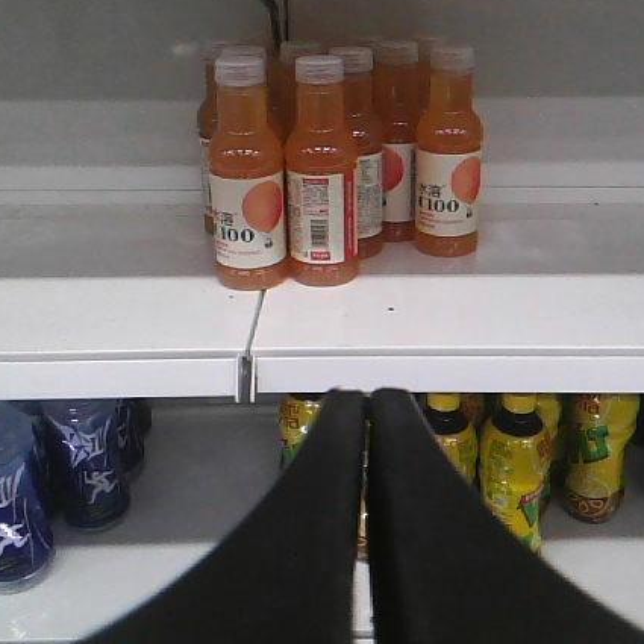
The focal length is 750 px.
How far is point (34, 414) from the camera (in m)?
0.738
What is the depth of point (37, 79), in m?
0.826
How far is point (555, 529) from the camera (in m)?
0.802
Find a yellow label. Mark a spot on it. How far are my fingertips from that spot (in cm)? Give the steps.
Where the fingertips would meet: at (367, 444), depth ≈ 12.0 cm
Yellow label: at (512, 461), depth ≈ 68.6 cm
Forward = object depth - fingertip depth = 68.6 - 12.0 = 56.6 cm
Right of the fingertips ≈ 13.3 cm
Down from the fingertips ≈ 15.6 cm
Distance = sqrt(forward^2 + right^2 + down^2) = sqrt(56.6^2 + 13.3^2 + 15.6^2) = 60.2 cm
